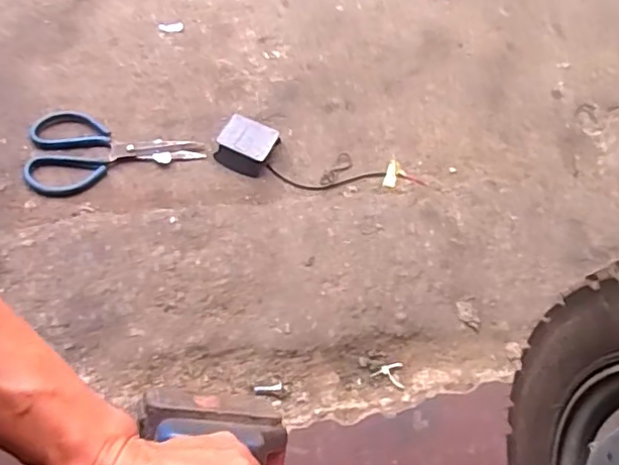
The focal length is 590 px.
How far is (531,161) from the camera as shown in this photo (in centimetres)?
83.2

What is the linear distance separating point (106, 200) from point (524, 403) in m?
0.505

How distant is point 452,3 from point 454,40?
0.087 metres

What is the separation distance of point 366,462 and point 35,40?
0.734m

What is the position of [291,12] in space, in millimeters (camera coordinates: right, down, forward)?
(-29, -367, 953)

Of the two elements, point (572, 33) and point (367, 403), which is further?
point (572, 33)

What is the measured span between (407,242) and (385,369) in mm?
160

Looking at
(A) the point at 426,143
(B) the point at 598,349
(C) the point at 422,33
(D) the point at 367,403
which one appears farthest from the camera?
(C) the point at 422,33

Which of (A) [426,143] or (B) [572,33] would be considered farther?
(B) [572,33]

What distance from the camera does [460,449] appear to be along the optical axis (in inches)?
23.55

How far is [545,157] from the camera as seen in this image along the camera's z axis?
0.845 m

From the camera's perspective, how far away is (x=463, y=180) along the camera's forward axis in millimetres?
801

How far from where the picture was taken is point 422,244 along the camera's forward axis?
28.82 inches

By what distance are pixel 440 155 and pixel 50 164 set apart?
51.9 centimetres

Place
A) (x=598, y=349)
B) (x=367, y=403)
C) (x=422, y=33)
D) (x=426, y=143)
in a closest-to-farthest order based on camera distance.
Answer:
(x=598, y=349) < (x=367, y=403) < (x=426, y=143) < (x=422, y=33)

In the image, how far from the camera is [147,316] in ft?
2.042

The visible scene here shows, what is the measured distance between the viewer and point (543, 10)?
1020 millimetres

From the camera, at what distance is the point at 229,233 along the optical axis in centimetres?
70.0

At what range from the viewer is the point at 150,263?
0.660 meters

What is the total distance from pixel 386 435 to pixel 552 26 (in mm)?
756

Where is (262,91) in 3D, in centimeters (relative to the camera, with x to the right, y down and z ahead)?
(-7.0, -21.0, 85.6)

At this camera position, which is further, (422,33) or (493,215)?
(422,33)

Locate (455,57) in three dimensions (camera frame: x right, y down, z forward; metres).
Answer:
(0.231, -0.279, 0.938)
